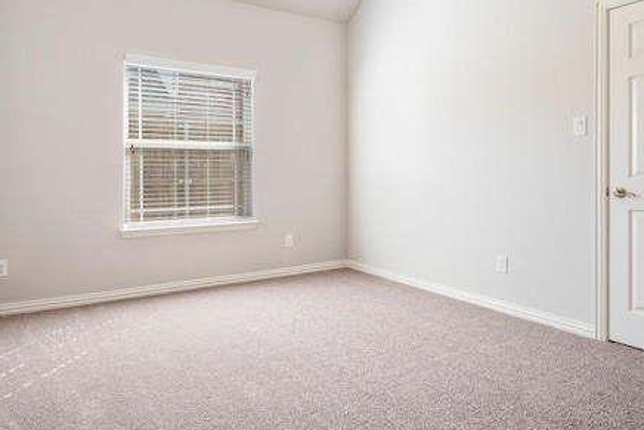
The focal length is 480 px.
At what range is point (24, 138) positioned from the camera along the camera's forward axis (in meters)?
3.43

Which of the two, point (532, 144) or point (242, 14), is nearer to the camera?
point (532, 144)

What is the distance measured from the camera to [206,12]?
13.4 ft

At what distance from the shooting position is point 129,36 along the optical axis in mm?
3749

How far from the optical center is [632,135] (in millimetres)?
2708

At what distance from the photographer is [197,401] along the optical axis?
7.29 feet

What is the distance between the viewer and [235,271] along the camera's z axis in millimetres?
4436

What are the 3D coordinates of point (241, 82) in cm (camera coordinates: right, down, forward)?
(-74, -123, 439)

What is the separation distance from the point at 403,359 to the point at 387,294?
1360 mm

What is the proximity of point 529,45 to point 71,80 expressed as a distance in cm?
329

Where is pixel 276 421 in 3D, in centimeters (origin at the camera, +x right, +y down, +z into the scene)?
(-18, 83, 203)

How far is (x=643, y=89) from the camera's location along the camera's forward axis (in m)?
2.64

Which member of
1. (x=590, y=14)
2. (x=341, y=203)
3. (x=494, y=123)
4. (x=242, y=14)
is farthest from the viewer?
(x=341, y=203)

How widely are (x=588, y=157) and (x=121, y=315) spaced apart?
3.25m

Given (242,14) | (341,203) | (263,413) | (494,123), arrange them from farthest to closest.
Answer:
(341,203), (242,14), (494,123), (263,413)

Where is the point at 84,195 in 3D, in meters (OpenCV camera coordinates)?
(-1.79, -0.15, 3.69)

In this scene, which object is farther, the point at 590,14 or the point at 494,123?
the point at 494,123

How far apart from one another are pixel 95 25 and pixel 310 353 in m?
2.89

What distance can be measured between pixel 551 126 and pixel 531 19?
0.74m

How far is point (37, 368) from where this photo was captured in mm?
2583

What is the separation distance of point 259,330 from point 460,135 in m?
2.08

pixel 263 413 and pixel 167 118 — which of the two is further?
pixel 167 118

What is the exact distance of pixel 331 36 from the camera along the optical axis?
189 inches
